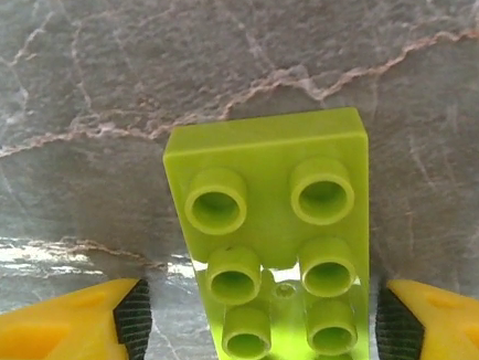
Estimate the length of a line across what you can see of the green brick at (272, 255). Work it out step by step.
Real span ~ 3.1 cm
Opposite edges: (192, 257), (368, 254)
Span in pixels = sqrt((368 - 192)**2 + (257 - 254)**2) = 176 px
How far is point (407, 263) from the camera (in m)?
0.09
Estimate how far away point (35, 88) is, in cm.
7.1
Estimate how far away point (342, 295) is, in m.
0.08
